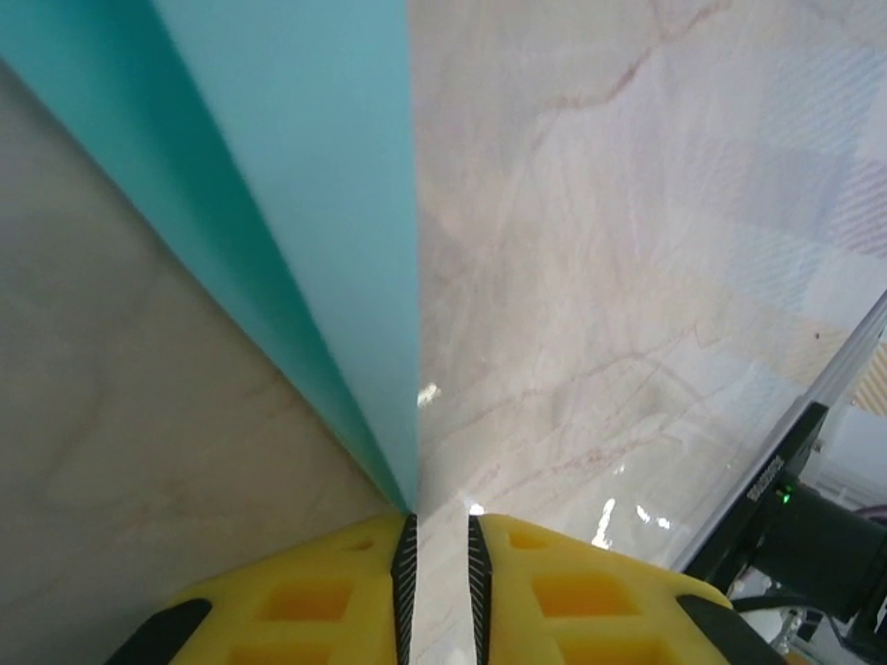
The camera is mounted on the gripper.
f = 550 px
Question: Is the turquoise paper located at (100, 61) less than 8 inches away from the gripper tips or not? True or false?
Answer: True

